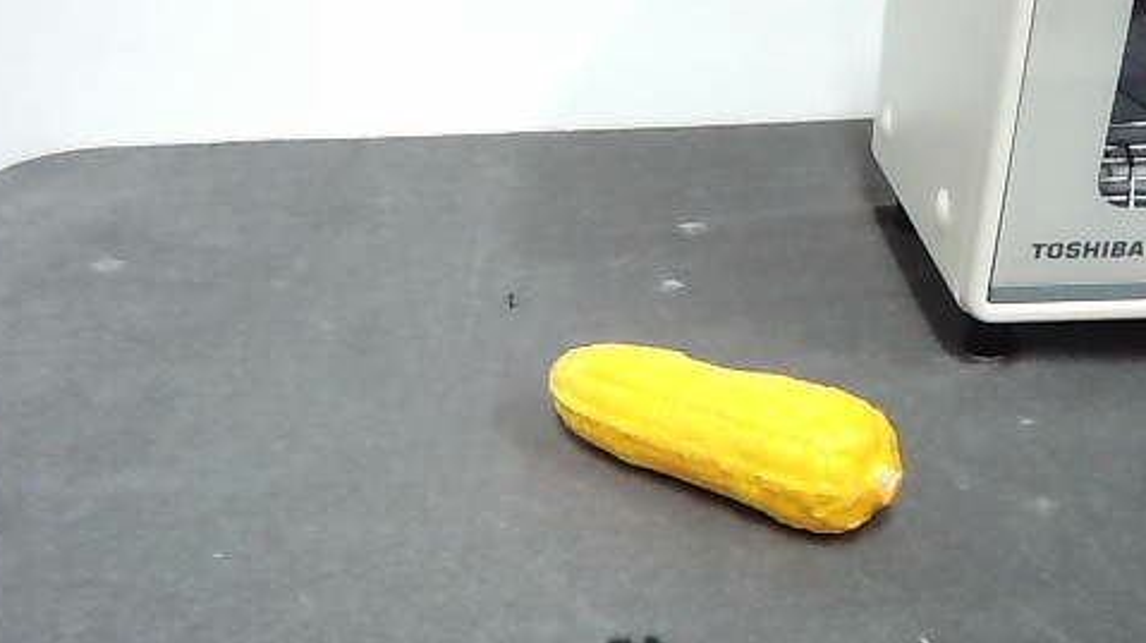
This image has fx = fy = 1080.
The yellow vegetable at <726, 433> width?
around 4.1 cm
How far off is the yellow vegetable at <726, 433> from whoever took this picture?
around 34.3 cm
